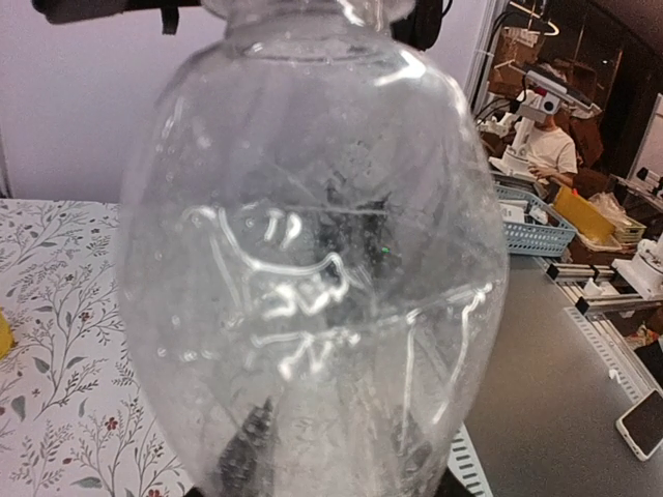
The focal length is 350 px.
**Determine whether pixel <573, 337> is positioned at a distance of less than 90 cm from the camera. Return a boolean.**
True

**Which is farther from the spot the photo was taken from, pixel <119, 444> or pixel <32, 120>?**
Pixel <32, 120>

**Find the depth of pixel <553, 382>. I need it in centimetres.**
40.8 cm

